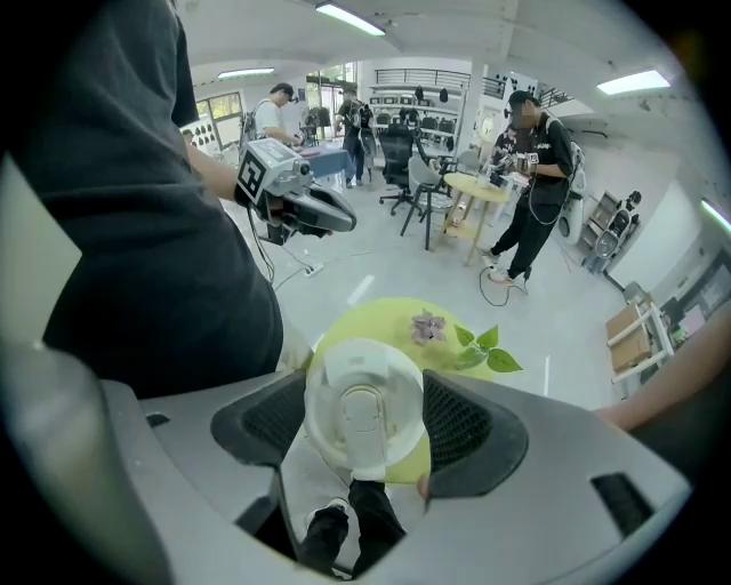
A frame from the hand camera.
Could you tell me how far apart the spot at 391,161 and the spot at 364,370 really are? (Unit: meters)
roughly 2.32m

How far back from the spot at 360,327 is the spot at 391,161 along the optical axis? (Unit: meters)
roughly 1.28m

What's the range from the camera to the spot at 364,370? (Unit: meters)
roughly 0.09m

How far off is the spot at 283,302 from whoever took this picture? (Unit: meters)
roughly 1.30m

